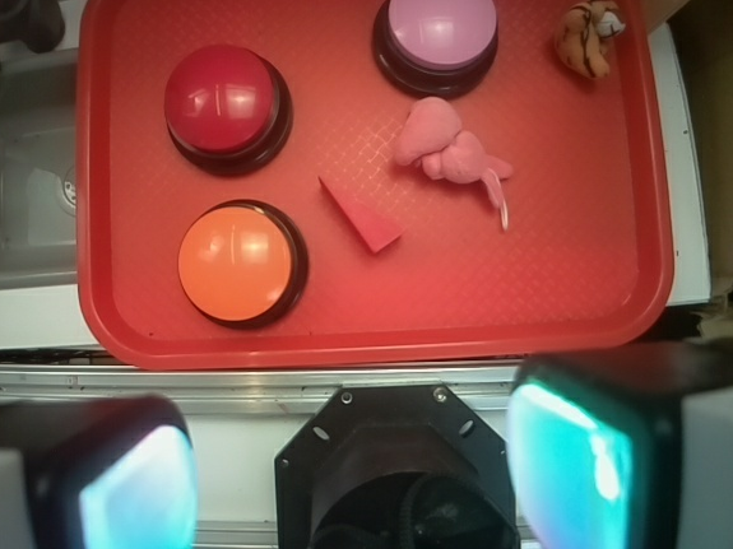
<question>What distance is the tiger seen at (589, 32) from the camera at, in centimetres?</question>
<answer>The tiger seen at (589, 32) appears at a camera distance of 26.5 cm.</answer>
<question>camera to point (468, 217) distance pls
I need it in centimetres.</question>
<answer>The distance from the camera to point (468, 217) comes out to 29.0 cm.</answer>
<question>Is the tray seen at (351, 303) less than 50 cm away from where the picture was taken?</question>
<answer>Yes</answer>
